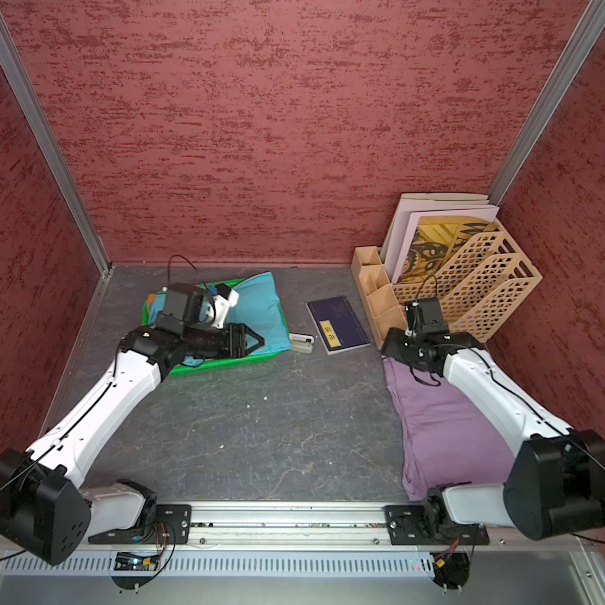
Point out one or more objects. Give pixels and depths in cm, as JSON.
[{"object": "pale pink folder", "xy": [412, 207], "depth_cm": 100.0}, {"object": "yellow patterned magazine", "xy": [435, 240], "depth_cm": 99.6}]
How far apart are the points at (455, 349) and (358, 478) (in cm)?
40.1
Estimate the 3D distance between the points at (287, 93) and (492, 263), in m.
0.650
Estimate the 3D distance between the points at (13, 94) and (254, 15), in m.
0.557
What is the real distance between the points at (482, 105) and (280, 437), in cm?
92.4
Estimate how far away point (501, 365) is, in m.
1.004
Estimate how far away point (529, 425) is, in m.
0.455
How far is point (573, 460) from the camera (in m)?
0.460
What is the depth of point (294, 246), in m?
1.210
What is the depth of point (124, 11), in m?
0.723
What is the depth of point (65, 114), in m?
0.880
